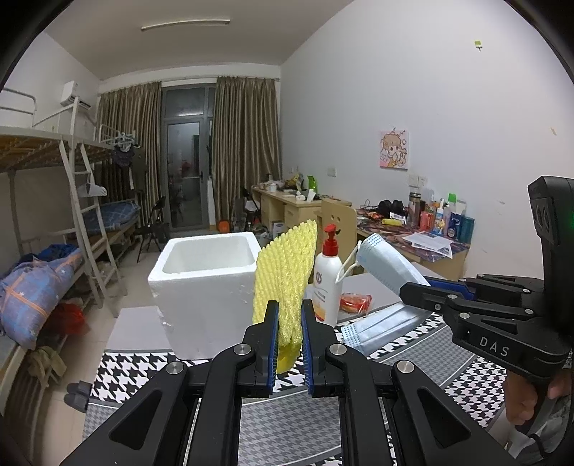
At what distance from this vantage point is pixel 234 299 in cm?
29.2

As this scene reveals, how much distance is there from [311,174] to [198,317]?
2669 mm

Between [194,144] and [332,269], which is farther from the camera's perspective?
[194,144]

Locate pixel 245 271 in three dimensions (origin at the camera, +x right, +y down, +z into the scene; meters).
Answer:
(-0.056, 0.028, 0.284)

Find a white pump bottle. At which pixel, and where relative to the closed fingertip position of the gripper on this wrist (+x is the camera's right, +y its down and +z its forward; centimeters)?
(327, 278), offset (6.7, 1.4, 24.1)

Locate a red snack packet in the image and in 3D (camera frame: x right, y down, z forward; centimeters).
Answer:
(355, 302), at (14.4, 11.3, 45.2)

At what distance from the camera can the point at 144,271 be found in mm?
2118

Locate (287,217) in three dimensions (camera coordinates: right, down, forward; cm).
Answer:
(-0.9, -31.3, 211.2)

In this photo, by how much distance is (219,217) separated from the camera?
11.631ft

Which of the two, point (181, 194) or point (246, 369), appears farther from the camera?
point (181, 194)

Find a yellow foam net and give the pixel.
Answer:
(285, 272)

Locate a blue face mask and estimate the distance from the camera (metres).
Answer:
[389, 264], 0.174 metres

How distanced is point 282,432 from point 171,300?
0.744 ft

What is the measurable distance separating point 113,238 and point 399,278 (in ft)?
8.984

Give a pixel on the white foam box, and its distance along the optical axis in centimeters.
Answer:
(206, 283), 27.1 centimeters

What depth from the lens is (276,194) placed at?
8.132ft

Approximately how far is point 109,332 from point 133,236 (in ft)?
6.723

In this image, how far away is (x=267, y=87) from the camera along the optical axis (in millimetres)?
3089

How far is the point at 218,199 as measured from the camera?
345.0cm

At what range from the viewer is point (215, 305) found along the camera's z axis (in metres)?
0.286

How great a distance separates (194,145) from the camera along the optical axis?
319.4 centimetres

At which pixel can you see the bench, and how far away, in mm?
[144,362], 284 mm

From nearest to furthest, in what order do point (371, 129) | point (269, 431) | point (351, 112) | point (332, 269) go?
point (269, 431) → point (332, 269) → point (371, 129) → point (351, 112)
